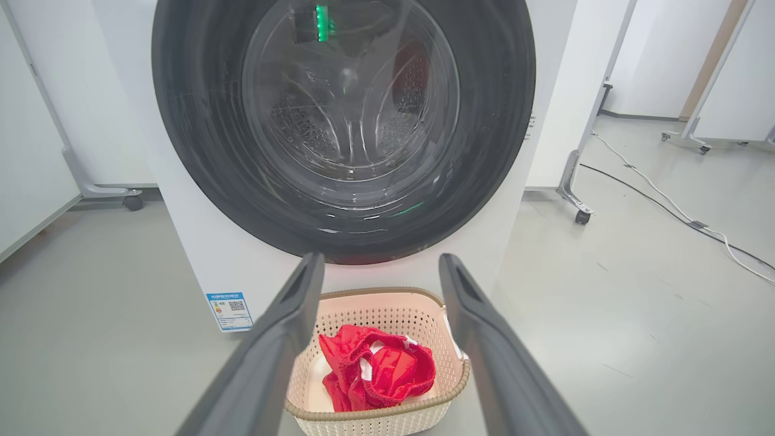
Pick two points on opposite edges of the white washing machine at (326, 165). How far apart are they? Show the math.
Physical span ~ 55.5 cm
Opposite edges: (150, 165), (529, 165)
Apparent span = 529 - 150 = 379 px
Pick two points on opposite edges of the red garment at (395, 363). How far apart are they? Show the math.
Physical span ~ 14.7 cm
Opposite edges: (332, 369), (432, 360)
Apparent span = sqrt((432 - 332)**2 + (369 - 360)**2) = 100 px
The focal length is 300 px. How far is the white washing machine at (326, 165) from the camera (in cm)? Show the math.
Depth = focal length * physical span / apparent span = 300 * 55.5 / 379 = 43.9 cm
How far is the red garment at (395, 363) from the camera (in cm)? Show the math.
Depth = focal length * physical span / apparent span = 300 * 14.7 / 100 = 44.1 cm
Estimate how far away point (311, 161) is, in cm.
47.5
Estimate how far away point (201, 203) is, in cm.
44.2
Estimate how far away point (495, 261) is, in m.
0.574
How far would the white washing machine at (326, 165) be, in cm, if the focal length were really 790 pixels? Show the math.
Depth = focal length * physical span / apparent span = 790 * 55.5 / 379 = 115.7 cm
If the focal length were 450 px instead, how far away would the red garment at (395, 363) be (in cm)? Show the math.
Depth = focal length * physical span / apparent span = 450 * 14.7 / 100 = 66.2 cm
